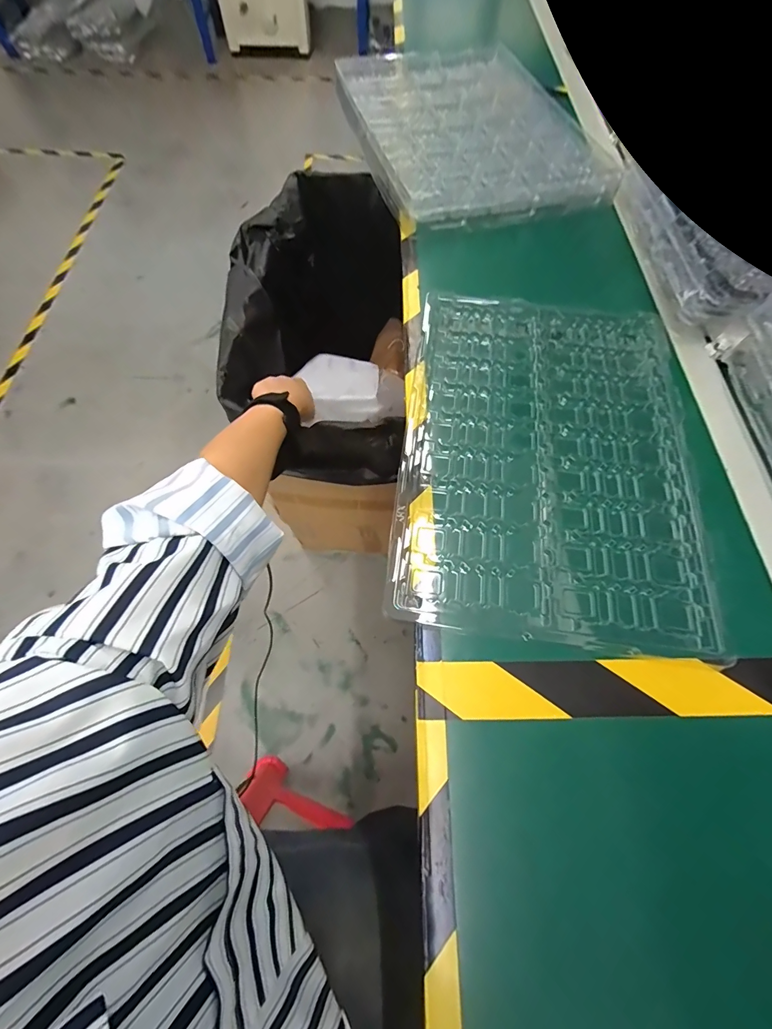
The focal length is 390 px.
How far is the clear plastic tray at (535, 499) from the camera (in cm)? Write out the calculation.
Edge pixels: (557, 306), (557, 644)
True size ~ 32.5 cm
Size in the image = 644 - 306 = 338 px
Distance from the camera = focal length * true size / size in the image = 390 * 32.5 / 338 = 37.5 cm
